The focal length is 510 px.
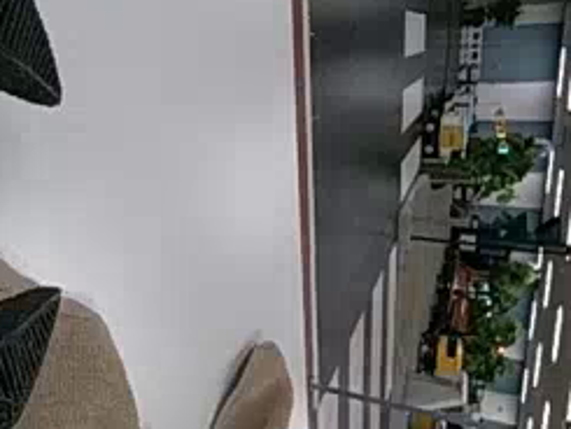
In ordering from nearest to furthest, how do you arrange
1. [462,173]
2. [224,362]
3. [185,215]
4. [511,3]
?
[185,215] < [224,362] < [462,173] < [511,3]

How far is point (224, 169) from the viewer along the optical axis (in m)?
0.449

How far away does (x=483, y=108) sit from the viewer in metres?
13.853

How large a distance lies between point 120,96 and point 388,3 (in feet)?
17.652

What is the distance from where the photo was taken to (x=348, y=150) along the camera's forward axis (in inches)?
164.23

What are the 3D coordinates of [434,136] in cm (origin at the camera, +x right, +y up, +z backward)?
(249.0, 132.1, -866.5)

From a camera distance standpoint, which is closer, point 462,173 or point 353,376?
point 353,376

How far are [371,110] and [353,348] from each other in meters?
2.240

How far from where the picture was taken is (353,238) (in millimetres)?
4527

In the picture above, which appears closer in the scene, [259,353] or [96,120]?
[96,120]

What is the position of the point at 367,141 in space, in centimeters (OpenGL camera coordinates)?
(74.6, 68.4, -473.3)

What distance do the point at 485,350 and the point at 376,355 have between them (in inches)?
195.62

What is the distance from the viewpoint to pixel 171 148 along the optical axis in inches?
14.72

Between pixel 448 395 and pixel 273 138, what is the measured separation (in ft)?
24.325

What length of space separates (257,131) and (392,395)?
7178 millimetres

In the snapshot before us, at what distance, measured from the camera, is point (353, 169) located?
4329mm

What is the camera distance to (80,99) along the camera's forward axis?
0.289 meters

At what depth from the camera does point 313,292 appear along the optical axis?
11.686 ft

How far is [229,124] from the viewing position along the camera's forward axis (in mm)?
451

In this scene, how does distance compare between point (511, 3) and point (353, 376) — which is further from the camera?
point (511, 3)

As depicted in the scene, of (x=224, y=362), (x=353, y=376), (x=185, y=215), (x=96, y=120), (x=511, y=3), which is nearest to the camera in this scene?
(x=96, y=120)

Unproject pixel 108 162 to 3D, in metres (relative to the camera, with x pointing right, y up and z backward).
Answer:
(-0.114, 0.034, -0.317)

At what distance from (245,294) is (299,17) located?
2.653 meters
